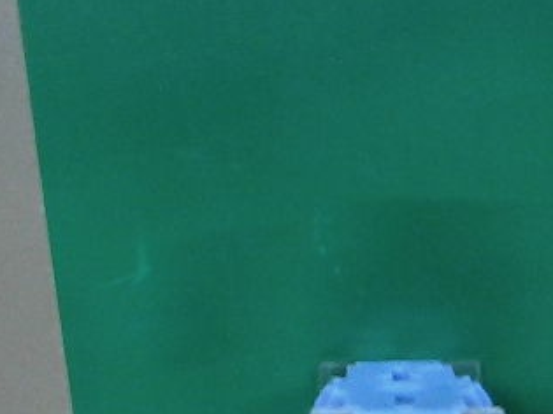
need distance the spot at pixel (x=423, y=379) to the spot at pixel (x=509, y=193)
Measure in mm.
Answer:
38 millimeters
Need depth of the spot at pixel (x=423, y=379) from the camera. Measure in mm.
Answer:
151 millimeters
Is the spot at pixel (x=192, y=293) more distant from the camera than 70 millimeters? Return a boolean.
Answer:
true
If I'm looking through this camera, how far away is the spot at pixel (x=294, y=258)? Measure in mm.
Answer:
156 millimeters
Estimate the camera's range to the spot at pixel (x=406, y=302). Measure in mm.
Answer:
155 millimeters
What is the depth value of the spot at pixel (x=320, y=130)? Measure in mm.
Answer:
151 millimeters
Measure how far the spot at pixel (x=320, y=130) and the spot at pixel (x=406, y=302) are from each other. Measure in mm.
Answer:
37 millimeters
